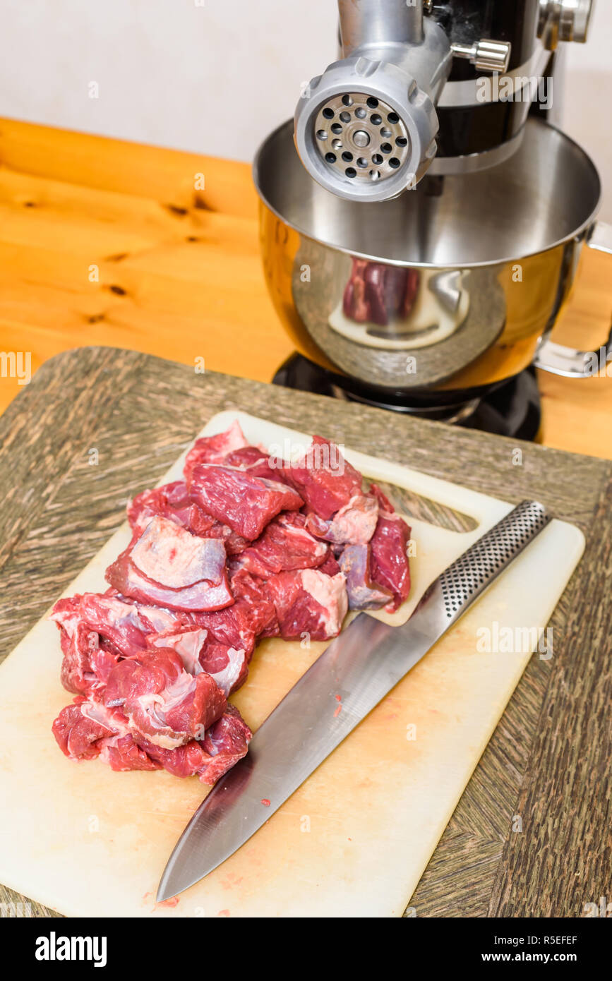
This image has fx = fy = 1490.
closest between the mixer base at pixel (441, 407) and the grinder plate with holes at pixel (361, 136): grinder plate with holes
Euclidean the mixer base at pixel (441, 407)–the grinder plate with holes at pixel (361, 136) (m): 0.345
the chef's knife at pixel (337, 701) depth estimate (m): 0.877
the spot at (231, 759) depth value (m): 0.834
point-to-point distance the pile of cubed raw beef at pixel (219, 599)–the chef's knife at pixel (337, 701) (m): 0.091
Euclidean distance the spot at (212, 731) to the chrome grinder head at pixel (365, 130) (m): 0.342
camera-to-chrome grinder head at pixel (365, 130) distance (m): 0.780
